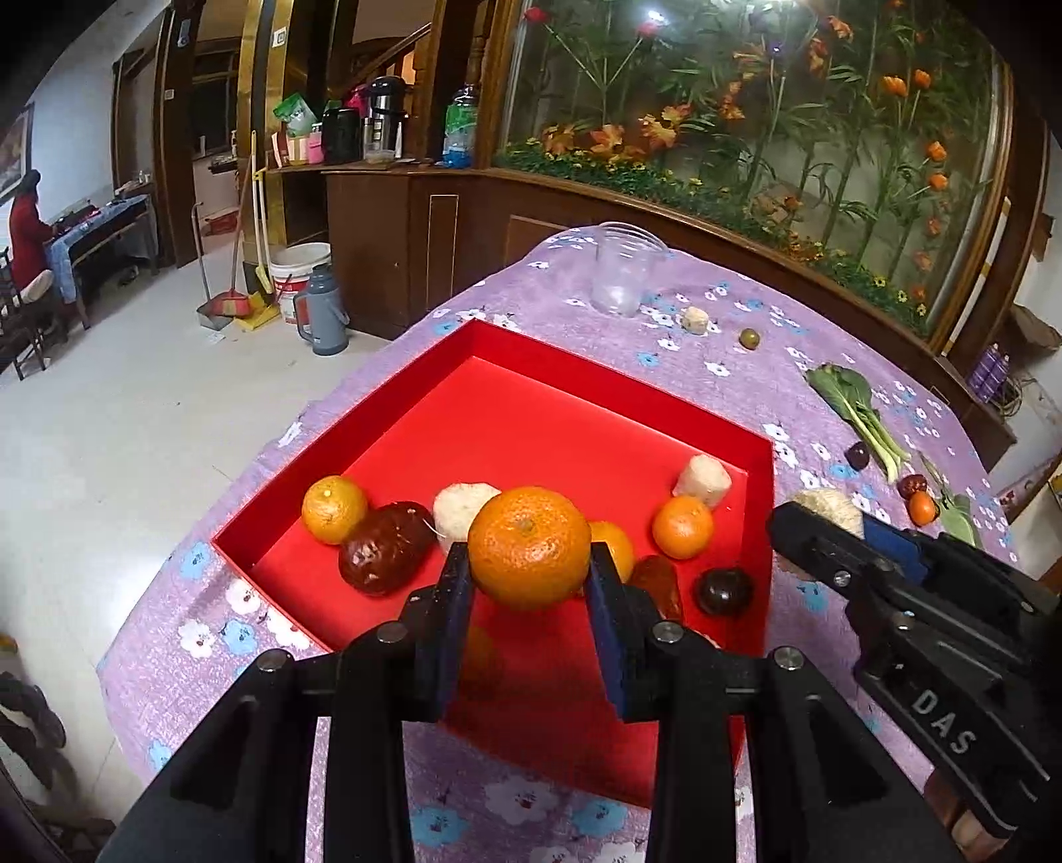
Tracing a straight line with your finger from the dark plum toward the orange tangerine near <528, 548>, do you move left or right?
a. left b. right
a. left
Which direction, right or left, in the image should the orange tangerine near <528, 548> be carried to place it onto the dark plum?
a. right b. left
a. right
